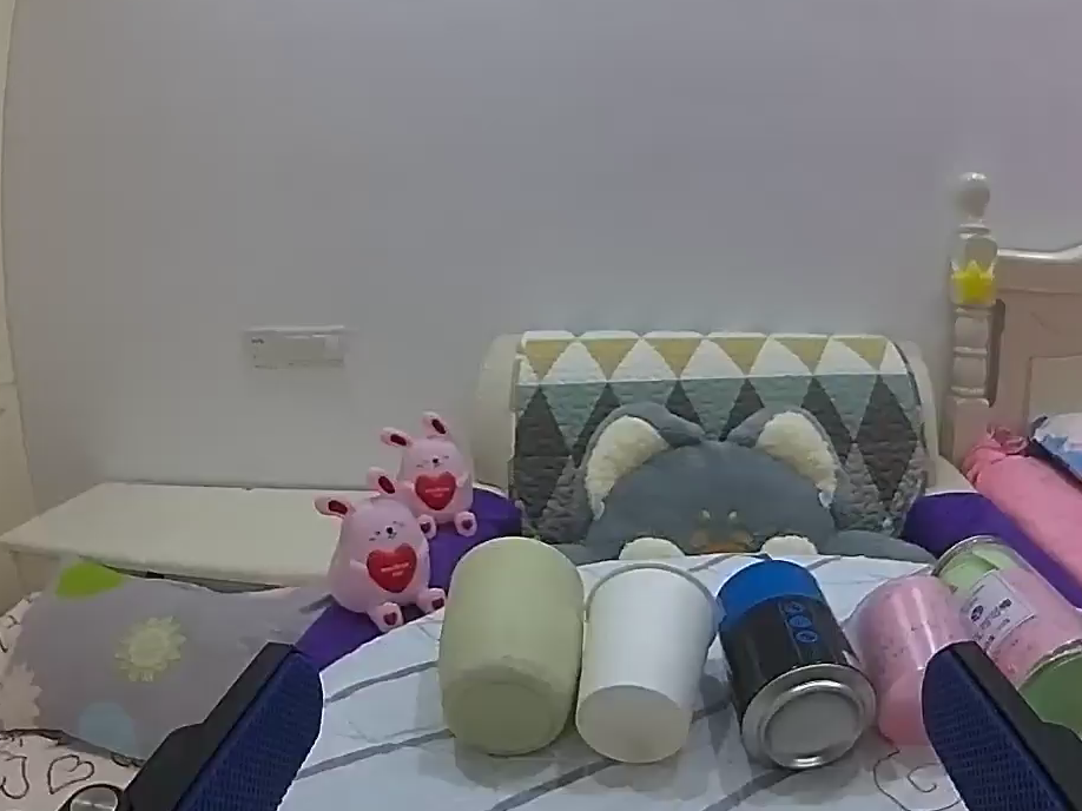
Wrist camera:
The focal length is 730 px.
Which side of the image would the white cup @ (640, 666) move toward on its way to the green lid, the left or the right?
(A) left
(B) right
Answer:
B
Which way along the image's horizontal axis does the pale green cup @ (510, 666) need to go to meet the green lid? Choose left or right.
(A) left
(B) right
Answer:
B
compared to the grey cat cushion @ (717, 501), is the pale green cup @ (510, 666) farther from or closer to the camera?
(A) farther
(B) closer
Answer:
B
